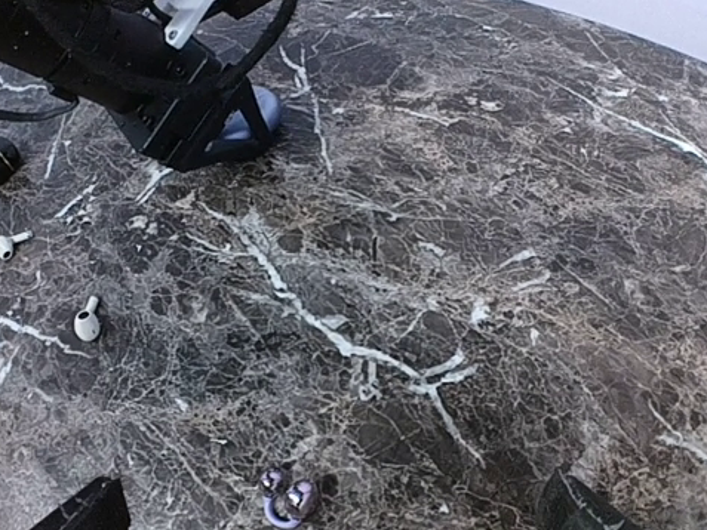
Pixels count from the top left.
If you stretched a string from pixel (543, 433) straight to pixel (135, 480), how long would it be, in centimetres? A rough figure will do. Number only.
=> 20
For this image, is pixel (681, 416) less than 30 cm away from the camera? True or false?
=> True.
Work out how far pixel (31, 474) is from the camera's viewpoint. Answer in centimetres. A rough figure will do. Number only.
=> 23
